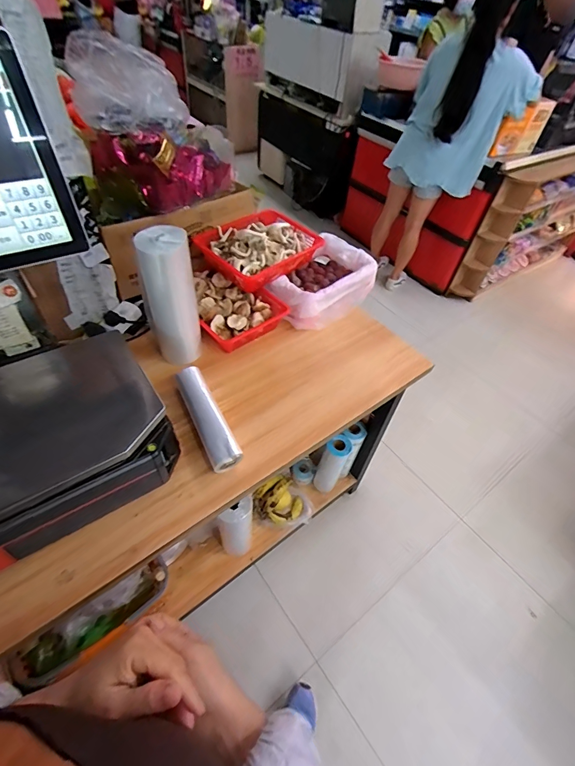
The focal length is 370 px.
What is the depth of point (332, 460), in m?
1.296
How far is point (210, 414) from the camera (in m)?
0.763
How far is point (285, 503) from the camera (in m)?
1.288
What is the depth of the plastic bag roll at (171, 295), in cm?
82.5
